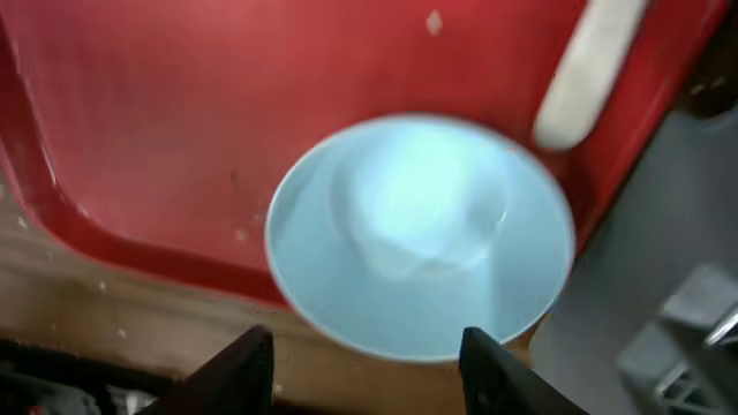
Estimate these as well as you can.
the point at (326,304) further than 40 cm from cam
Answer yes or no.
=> no
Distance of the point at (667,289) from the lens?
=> 14.0 cm
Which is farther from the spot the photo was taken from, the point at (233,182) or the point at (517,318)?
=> the point at (233,182)
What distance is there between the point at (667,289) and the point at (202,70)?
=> 21.5 cm
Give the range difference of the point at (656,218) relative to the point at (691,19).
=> 2.5 cm
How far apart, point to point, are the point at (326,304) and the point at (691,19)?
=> 18.2 cm
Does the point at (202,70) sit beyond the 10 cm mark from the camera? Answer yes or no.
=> yes
